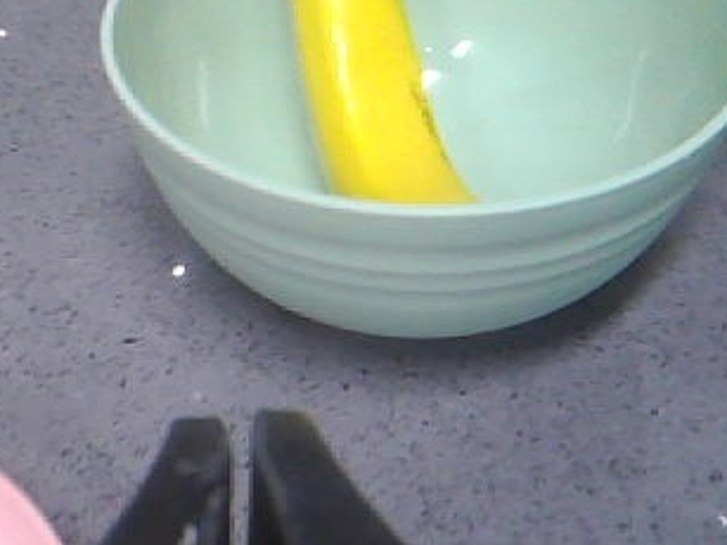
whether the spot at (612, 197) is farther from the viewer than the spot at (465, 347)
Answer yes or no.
no
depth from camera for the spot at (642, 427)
36.2 cm
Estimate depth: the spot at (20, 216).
42.2 cm
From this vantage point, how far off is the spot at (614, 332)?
39.0 cm
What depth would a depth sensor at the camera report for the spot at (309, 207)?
28.6 cm
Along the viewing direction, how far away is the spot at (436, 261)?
29.9 cm
